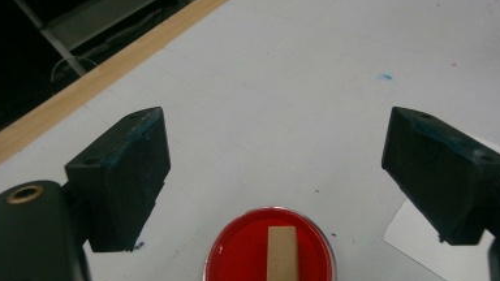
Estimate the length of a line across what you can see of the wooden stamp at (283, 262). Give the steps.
Actual span ≈ 1.5 cm
Edges: (267, 262), (297, 262)
Span in the image = 297 − 267 = 30 px
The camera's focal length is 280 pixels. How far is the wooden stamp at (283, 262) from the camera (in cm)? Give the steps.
Distance = focal length × actual span ÷ span in the image = 280 × 1.5 ÷ 30 = 14.0 cm
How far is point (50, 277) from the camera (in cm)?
4.5
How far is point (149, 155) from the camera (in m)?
0.088
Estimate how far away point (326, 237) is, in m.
0.172
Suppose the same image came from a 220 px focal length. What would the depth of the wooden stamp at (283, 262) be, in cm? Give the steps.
Distance = focal length × actual span ÷ span in the image = 220 × 1.5 ÷ 30 = 11.0 cm
